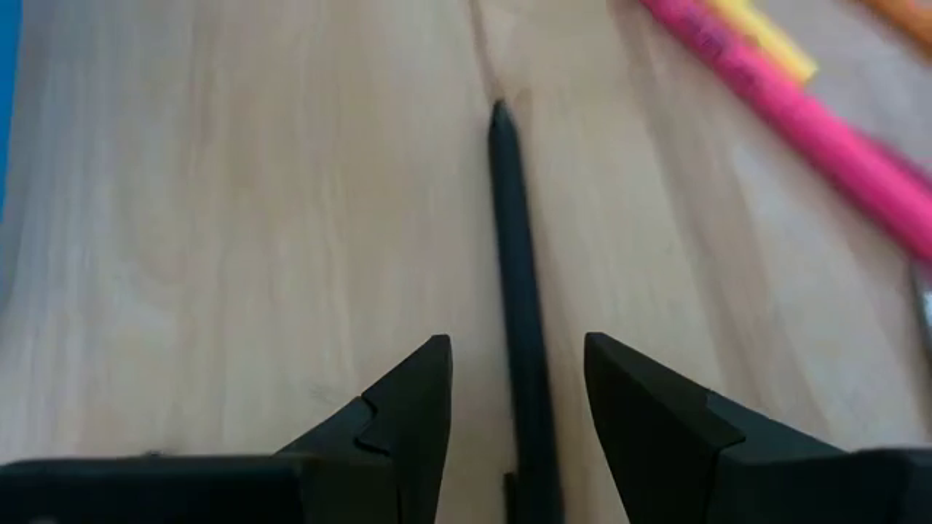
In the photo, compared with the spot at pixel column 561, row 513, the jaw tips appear higher.
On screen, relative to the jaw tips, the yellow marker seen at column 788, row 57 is higher.
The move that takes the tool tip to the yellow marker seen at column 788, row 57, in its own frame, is 8 cm to the right, 7 cm up and 6 cm forward.
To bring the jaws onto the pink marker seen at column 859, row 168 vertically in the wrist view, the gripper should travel 4 cm up.
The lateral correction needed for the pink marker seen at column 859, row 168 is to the right.
